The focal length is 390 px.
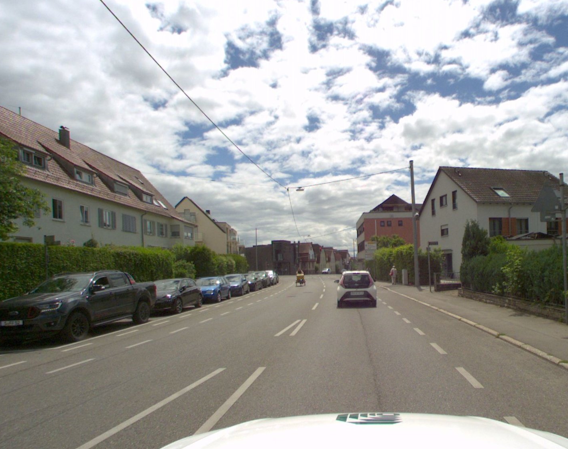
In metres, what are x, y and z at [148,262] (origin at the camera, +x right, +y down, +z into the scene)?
(-7.26, 2.19, 23.67)

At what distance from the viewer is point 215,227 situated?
63.6 m

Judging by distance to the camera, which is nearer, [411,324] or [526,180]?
[411,324]

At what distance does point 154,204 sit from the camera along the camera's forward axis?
155 ft

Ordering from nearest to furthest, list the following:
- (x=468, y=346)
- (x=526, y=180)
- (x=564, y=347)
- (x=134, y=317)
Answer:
(x=564, y=347)
(x=468, y=346)
(x=134, y=317)
(x=526, y=180)

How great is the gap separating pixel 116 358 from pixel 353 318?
6.28m

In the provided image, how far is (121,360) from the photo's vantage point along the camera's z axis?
7678 mm

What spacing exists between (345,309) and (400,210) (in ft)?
180

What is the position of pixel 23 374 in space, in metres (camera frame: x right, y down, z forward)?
(-4.29, 2.55, 7.42)

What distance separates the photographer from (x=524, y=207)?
29763 mm

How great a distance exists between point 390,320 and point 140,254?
16.1m

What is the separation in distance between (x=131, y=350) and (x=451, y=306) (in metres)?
10.3

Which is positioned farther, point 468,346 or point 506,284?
point 506,284

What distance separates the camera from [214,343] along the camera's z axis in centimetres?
864

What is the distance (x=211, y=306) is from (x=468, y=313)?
12.8 m

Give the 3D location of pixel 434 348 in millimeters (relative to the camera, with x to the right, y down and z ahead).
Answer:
(2792, 2259, 6633)

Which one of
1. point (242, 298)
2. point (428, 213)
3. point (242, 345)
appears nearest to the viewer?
point (242, 345)

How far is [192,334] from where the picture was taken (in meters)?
10.3

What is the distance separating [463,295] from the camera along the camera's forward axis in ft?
53.4

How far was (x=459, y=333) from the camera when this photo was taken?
8077mm

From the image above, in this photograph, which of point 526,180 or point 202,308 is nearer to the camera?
point 202,308

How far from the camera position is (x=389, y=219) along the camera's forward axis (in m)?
62.7

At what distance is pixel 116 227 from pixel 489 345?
35780 millimetres
